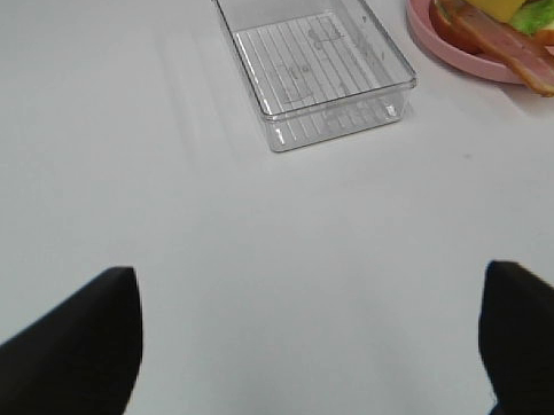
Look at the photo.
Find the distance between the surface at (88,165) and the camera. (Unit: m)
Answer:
0.478 m
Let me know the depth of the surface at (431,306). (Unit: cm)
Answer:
38.6 cm
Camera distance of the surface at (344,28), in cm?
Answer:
56.6 cm
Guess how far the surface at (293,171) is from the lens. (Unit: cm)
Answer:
46.3 cm
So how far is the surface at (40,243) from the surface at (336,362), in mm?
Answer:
233 mm
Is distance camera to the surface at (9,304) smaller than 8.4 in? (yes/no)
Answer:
no
